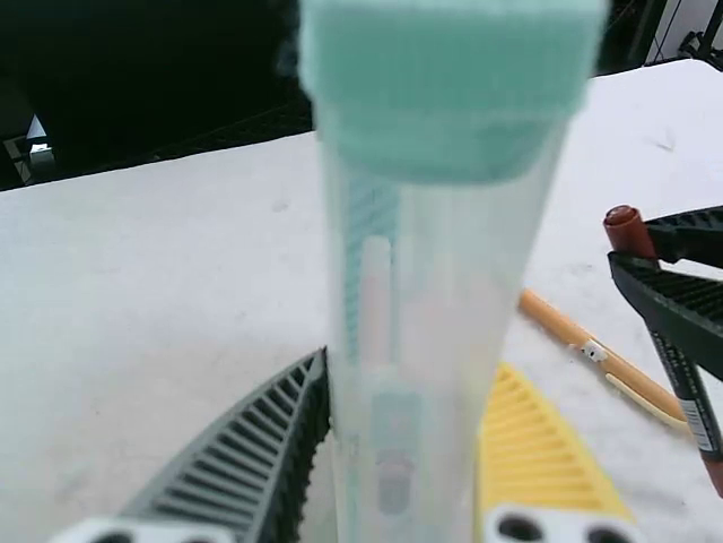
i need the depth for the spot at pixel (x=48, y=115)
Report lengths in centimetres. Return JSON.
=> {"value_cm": 66.6}
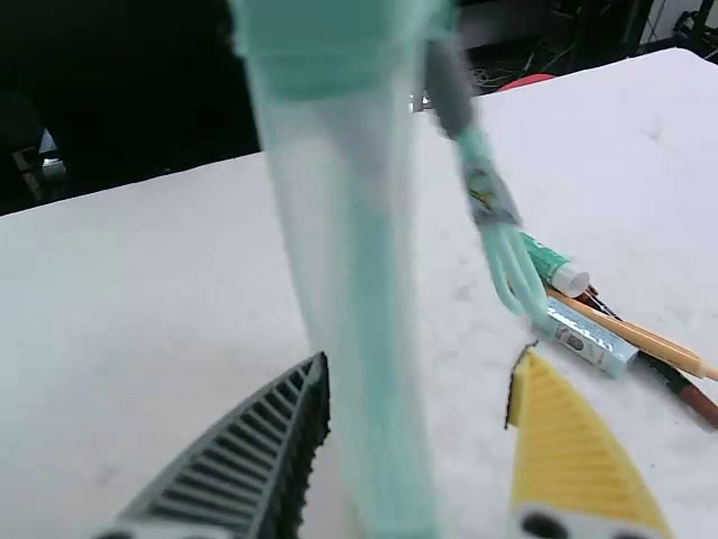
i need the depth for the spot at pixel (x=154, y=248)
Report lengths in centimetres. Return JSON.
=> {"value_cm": 41.8}
